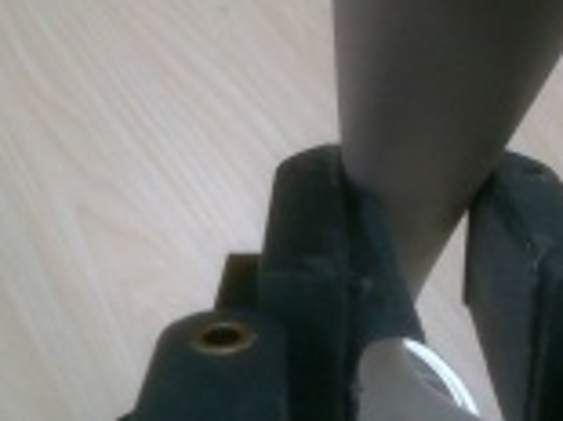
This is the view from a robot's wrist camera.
the surface at <88, 157> observed depth	469 mm.
the surface at <256, 70> behind the surface at <477, 364> (depth)	99 mm.
the surface at <484, 397> ↔ the surface at <314, 96> distance	209 mm.
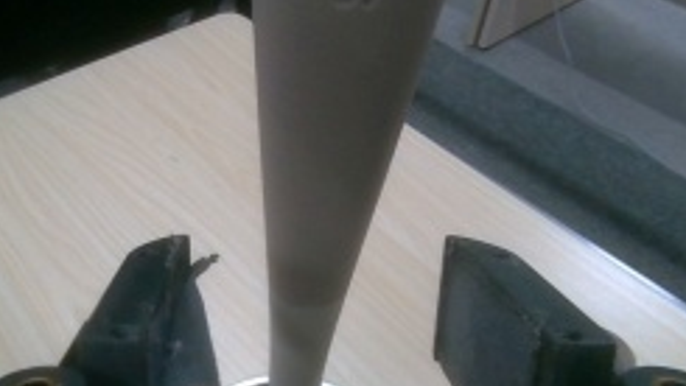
the surface at <471, 367> observed depth	94 mm.
the surface at <673, 138> behind the surface at <127, 376> (depth)	1598 mm.
the surface at <455, 163> ↔ the surface at <673, 138> distance	1309 mm.
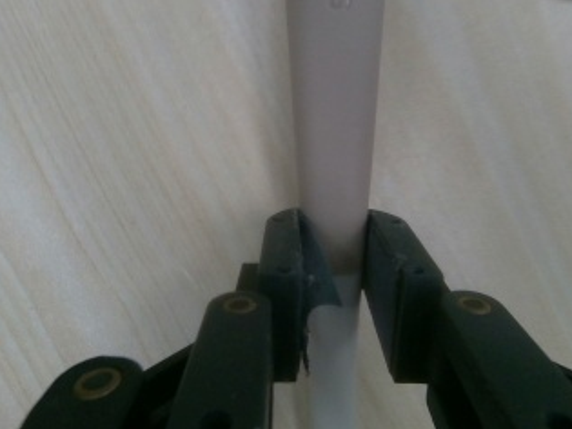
the surface at <66, 109> observed depth	113 mm.
the surface at <131, 269> ↔ the surface at <0, 326> distance	41 mm.
